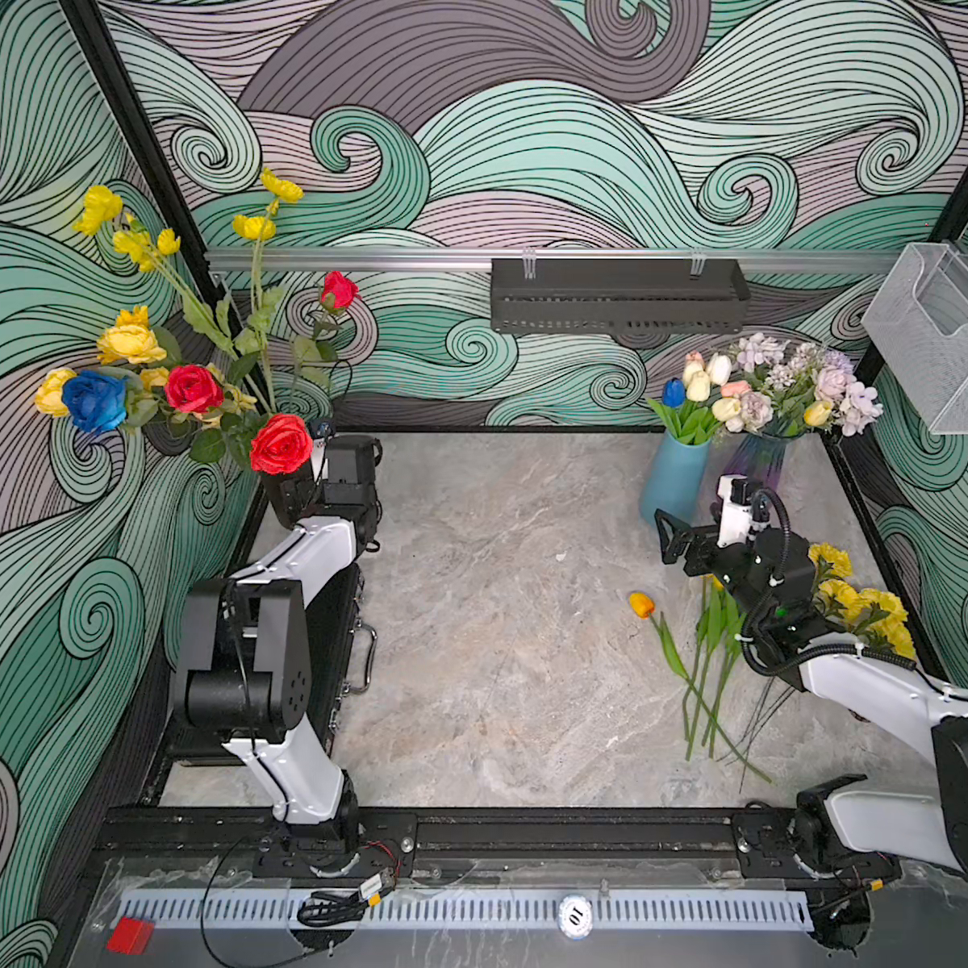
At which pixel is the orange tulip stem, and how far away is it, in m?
(641, 605), 0.951 m
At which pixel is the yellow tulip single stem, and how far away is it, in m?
(712, 620), 0.942 m
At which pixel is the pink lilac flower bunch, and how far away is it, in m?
(785, 385), 0.898 m
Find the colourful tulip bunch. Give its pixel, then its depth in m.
(704, 394), 0.860 m
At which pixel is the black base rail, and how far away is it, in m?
(776, 851), 0.737 m
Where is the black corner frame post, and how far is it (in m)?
(866, 373), 1.142 m
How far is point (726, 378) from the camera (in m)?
0.880
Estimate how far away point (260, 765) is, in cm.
53.3
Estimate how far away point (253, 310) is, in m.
0.878
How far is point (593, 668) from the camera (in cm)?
90.3
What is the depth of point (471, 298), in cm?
105.1
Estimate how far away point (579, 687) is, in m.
0.885
